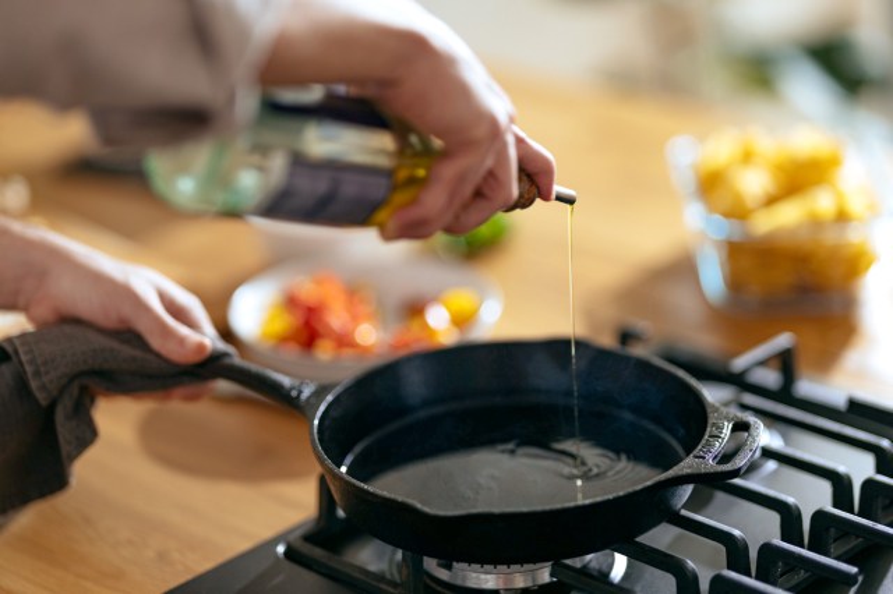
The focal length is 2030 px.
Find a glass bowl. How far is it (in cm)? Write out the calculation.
Location: (770, 254)
Endpoints: (684, 215), (857, 293)
Apparent span = sqrt((857 - 684)^2 + (293 - 215)^2) = 190 px
True span ≈ 15.7 cm
Distance = focal length * true span / apparent span = 2030 * 15.7 / 190 = 167.7 cm
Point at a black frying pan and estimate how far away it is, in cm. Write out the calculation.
Location: (509, 445)
Endpoints: (204, 374), (752, 453)
Apparent span = sqrt((752 - 204)^2 + (453 - 374)^2) = 554 px
True span ≈ 37.1 cm
Distance = focal length * true span / apparent span = 2030 * 37.1 / 554 = 135.9 cm
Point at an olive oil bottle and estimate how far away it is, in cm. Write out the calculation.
Location: (300, 162)
Endpoints: (147, 173), (437, 154)
Apparent span = sqrt((437 - 147)^2 + (173 - 154)^2) = 291 px
True span ≈ 21.0 cm
Distance = focal length * true span / apparent span = 2030 * 21.0 / 291 = 146.5 cm
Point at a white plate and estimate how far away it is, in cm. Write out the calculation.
Location: (353, 271)
Endpoints: (230, 326), (490, 282)
Apparent span = sqrt((490 - 230)^2 + (326 - 282)^2) = 264 px
True span ≈ 22.7 cm
Distance = focal length * true span / apparent span = 2030 * 22.7 / 264 = 174.5 cm
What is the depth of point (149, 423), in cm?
156.2
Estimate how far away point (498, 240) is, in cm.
185.9
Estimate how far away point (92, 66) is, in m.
1.145
